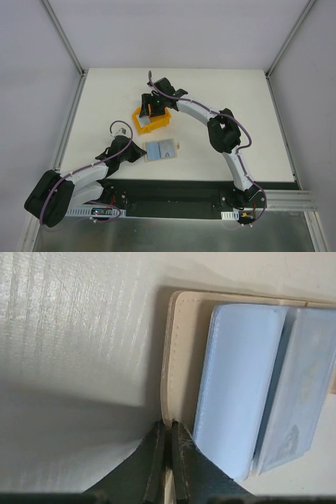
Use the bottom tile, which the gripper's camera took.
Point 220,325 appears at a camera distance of 0.147m.
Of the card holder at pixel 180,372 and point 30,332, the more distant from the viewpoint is the card holder at pixel 180,372.
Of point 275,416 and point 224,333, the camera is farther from point 275,416.
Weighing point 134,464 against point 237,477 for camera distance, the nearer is point 134,464.
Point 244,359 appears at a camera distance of 0.166m.
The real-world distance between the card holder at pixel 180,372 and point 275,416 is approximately 0.082m.
